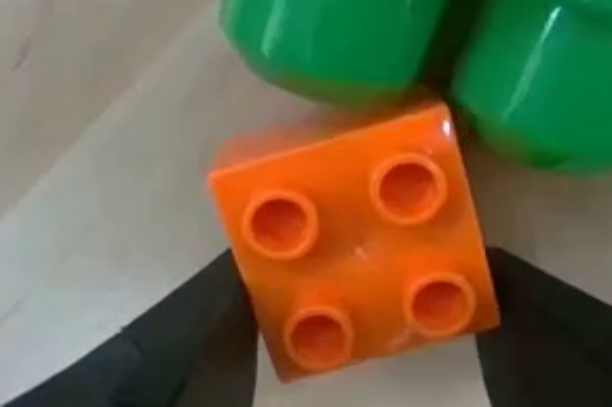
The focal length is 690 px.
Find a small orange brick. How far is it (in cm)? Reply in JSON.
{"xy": [357, 237], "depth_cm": 8.9}
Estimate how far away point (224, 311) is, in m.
0.08
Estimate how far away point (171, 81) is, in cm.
10.6
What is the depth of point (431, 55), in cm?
9.2
